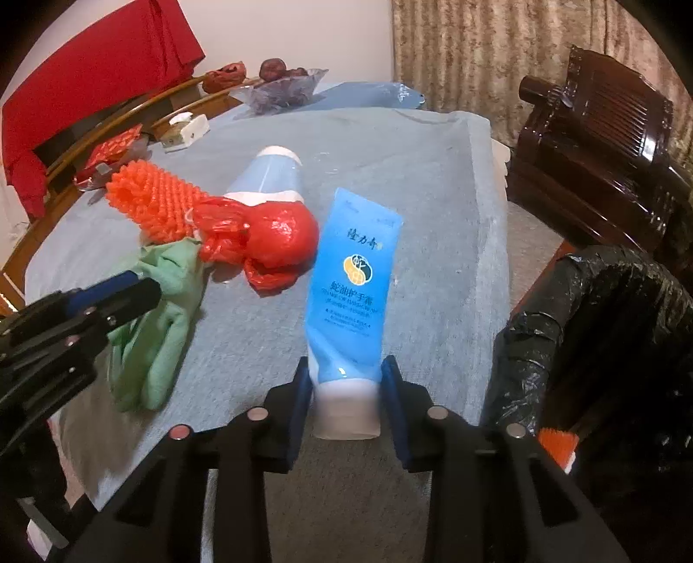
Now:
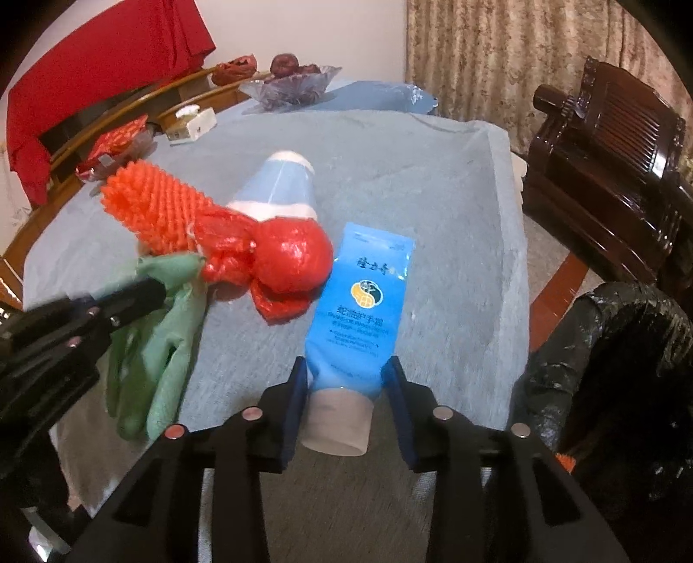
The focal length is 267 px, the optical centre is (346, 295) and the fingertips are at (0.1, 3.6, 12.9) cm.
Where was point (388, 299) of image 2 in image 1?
[377, 275]
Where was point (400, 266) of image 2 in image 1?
[388, 242]
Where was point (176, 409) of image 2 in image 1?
[173, 376]
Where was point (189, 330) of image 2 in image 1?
[187, 306]
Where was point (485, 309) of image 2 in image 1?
[462, 270]
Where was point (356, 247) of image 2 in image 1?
[346, 217]
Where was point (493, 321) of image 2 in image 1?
[470, 280]
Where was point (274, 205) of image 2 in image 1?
[265, 193]
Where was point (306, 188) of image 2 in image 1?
[293, 177]
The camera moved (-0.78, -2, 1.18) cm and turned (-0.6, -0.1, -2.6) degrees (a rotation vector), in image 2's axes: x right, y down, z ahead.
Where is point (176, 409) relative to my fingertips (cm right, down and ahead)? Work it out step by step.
In image 1: (173, 376)
Lens distortion: too large to triangulate
Depth ≈ 12.0 cm
Right of the camera ≈ -9.8 cm
Down from the camera ≈ 6.6 cm
Offset = (right, down, depth) - fingertips = (-9.8, 6.6, 12.0) - (0.1, 3.6, 12.9) = (-9.9, 3.0, -0.9) cm
Between the fingers? no
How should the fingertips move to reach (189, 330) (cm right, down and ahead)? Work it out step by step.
In image 1: (187, 306)
Lens distortion: too large to triangulate
Depth ≈ 13.9 cm
Right of the camera ≈ -9.4 cm
Down from the camera ≈ 2.1 cm
Offset = (right, down, depth) - fingertips = (-9.4, 2.1, 13.9) - (0.1, 3.6, 12.9) = (-9.5, -1.5, 1.0) cm
Between the fingers? no
